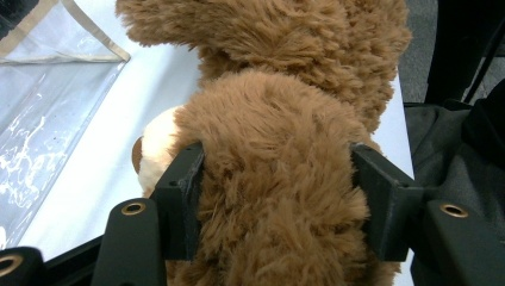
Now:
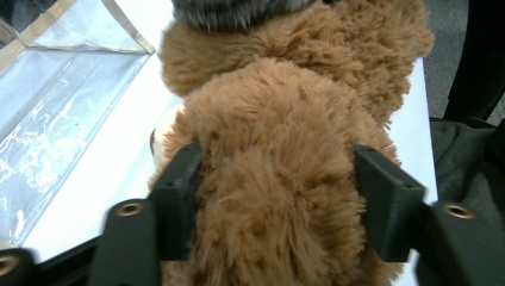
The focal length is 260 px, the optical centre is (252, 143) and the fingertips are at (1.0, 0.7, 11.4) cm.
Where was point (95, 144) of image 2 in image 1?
[76, 157]
